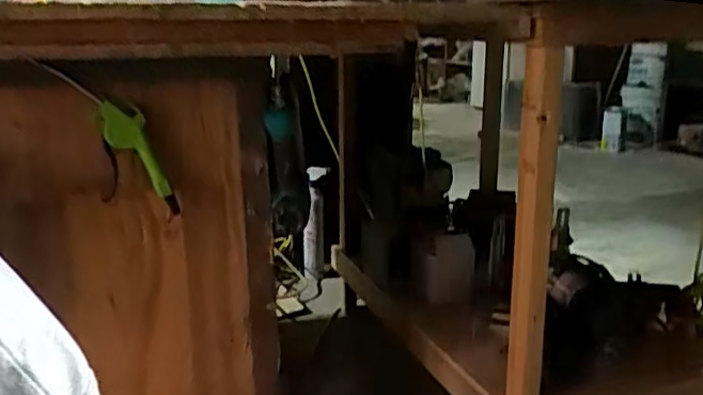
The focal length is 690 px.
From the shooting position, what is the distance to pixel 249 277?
3.489ft

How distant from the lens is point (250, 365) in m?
1.089

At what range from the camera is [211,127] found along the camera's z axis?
38.56 inches

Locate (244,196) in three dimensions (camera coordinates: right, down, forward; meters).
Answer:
(-0.159, -0.001, 1.022)

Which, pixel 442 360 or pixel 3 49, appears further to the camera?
pixel 442 360

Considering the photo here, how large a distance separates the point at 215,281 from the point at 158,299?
8.9 centimetres

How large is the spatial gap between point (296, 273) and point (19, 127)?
4.704 ft

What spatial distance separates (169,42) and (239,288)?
41.0 cm

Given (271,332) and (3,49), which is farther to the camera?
(271,332)

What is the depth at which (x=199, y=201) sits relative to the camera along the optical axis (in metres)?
1.026

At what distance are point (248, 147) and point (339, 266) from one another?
959 mm

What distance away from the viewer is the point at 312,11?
871 mm

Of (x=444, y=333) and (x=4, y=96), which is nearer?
(x=4, y=96)

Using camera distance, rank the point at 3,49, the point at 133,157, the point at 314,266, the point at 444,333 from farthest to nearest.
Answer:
1. the point at 314,266
2. the point at 444,333
3. the point at 133,157
4. the point at 3,49

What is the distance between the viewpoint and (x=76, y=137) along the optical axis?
0.936 meters

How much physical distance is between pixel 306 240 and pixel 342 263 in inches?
17.13

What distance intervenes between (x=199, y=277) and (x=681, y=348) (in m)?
0.814

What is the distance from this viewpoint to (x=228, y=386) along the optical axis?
1095 millimetres

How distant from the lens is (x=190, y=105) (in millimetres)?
967

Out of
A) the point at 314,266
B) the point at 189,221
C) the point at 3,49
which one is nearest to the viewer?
the point at 3,49

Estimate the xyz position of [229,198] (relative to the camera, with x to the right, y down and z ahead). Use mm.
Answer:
(-183, 1, 1027)

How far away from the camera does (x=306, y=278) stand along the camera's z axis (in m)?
2.186

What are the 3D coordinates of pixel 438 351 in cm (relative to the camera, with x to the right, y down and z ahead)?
(17.5, 31.0, 138.4)
